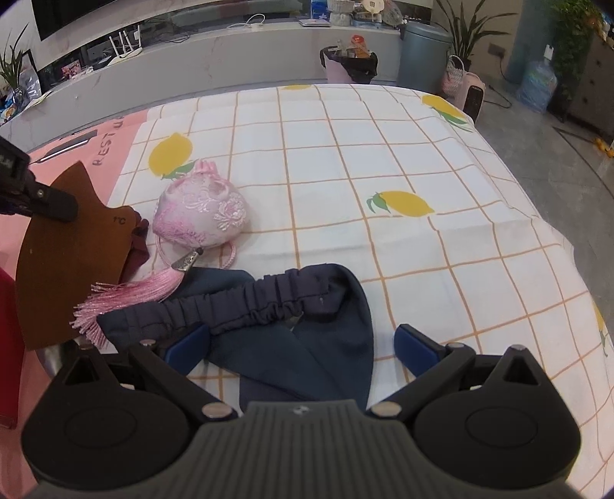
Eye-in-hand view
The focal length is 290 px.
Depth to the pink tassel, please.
roughly 14.1 centimeters

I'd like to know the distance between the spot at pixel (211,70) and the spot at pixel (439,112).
roughly 129.4 centimeters

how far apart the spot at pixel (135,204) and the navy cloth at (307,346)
roughly 18.0 centimeters

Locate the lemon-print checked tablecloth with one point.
(384,154)

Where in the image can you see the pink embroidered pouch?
(200,211)

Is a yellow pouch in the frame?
nope

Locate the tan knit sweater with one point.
I don't see a tan knit sweater.

